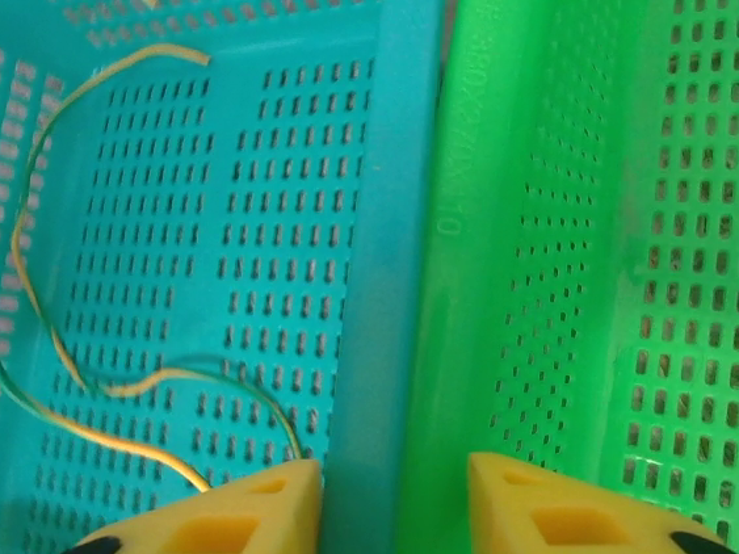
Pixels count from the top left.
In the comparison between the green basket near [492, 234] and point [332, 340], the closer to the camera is the green basket near [492, 234].
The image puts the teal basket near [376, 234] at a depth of 0.093 m.
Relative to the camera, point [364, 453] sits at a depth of 0.087 m.
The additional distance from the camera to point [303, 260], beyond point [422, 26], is 0.117 m.
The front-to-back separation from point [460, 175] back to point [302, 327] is 0.115 m.
